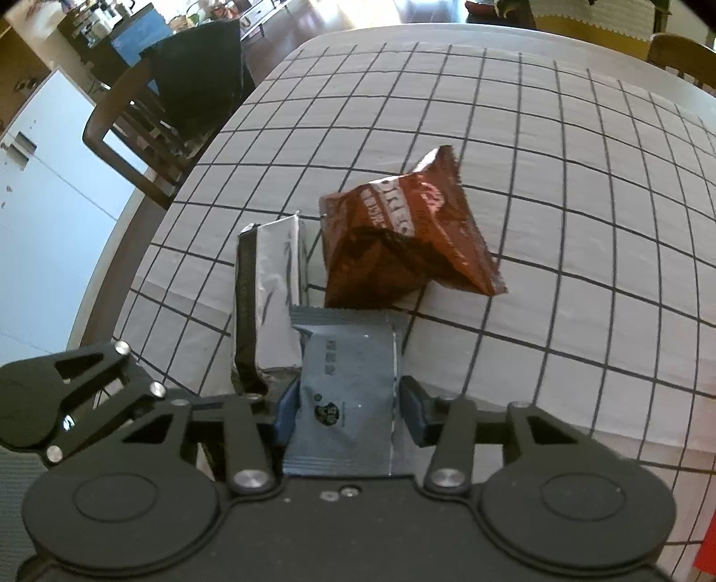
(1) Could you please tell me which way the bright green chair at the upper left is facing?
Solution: The chair at the upper left isn't bright green; it has a brown wooden frame with something dark draped over it.
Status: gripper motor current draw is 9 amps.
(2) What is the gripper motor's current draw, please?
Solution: 9 amps
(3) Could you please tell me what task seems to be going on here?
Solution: The gripper seems to be picking up or placing a small packet on a table.
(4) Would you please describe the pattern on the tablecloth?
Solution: The tablecloth has a grid of dark lines on a pale background.
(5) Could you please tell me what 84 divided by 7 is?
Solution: It is 12
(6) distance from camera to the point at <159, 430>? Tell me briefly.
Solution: It's 7.3 cm away.
